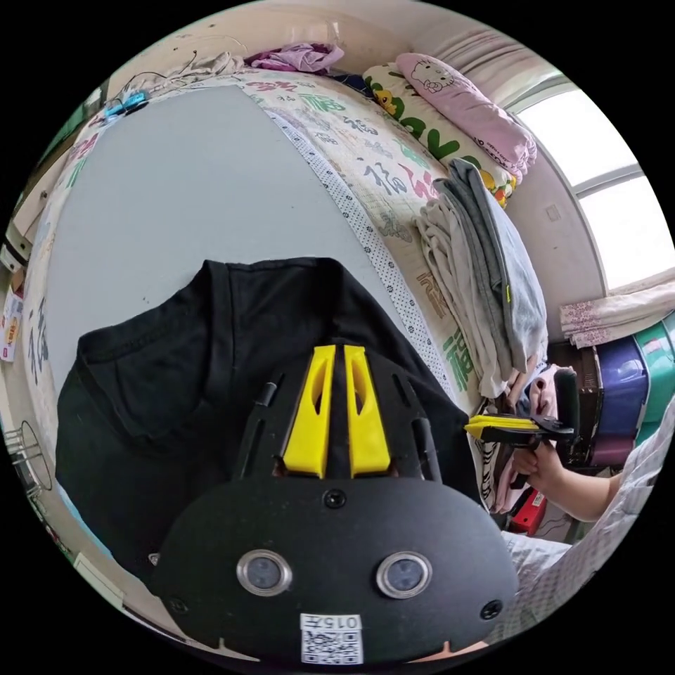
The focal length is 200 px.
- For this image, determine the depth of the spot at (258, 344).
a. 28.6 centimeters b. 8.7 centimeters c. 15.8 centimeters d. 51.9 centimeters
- c
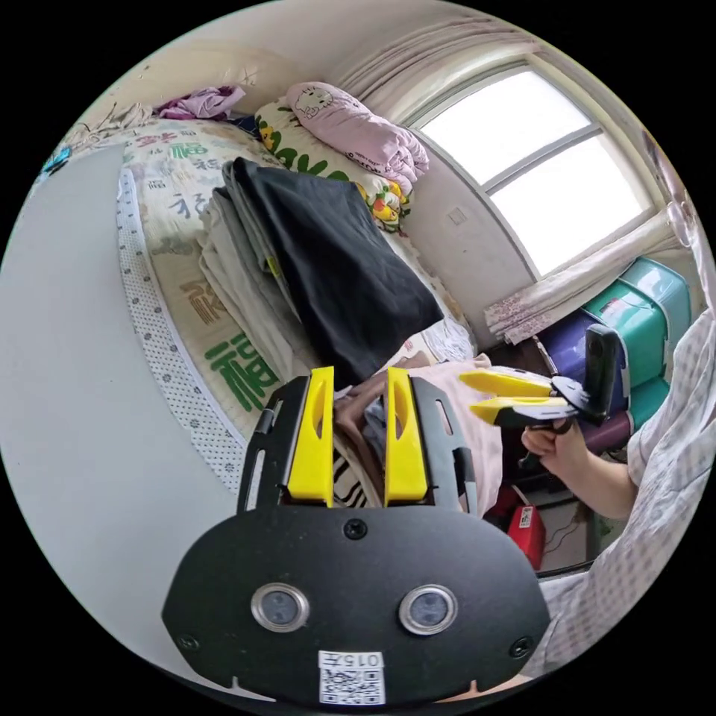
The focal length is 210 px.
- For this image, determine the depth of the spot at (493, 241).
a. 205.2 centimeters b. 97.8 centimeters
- b
